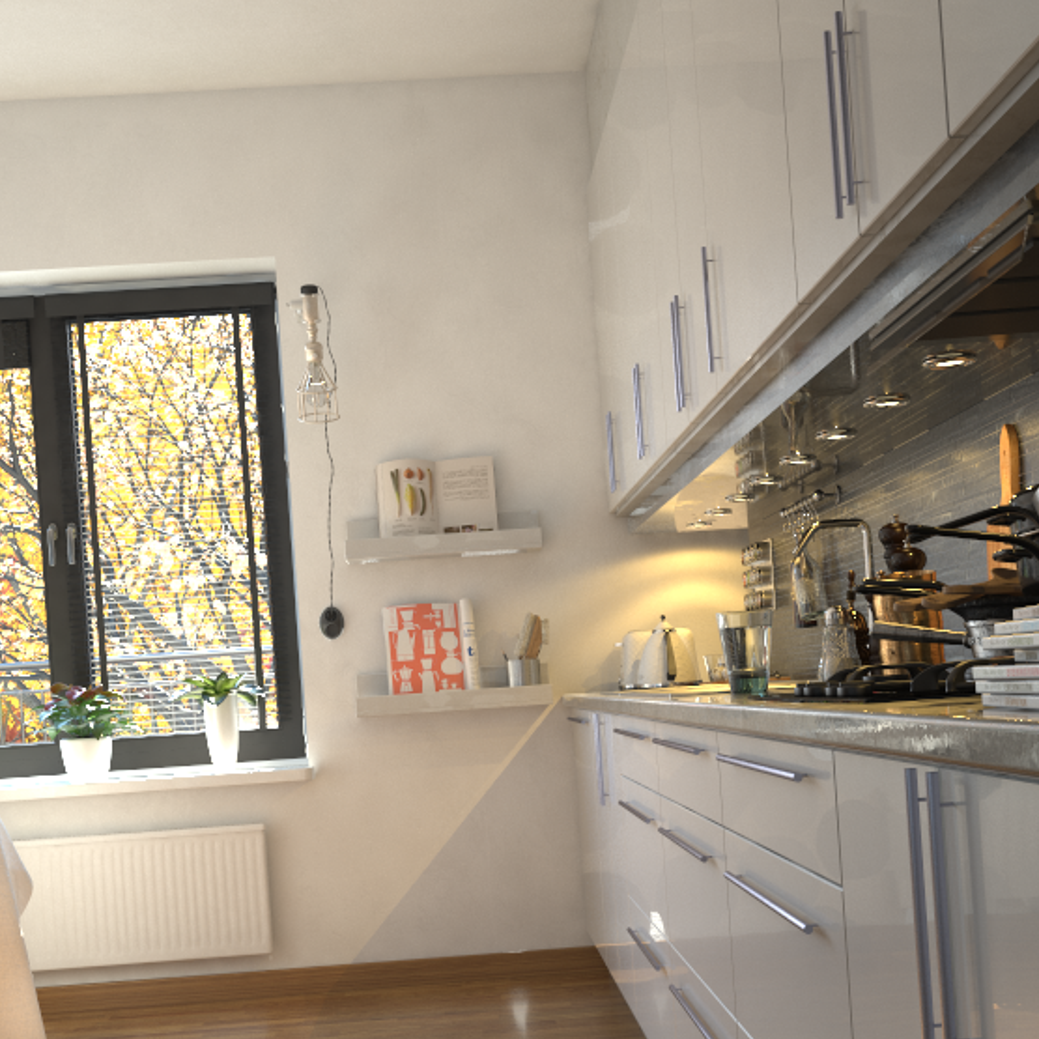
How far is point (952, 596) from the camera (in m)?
2.130
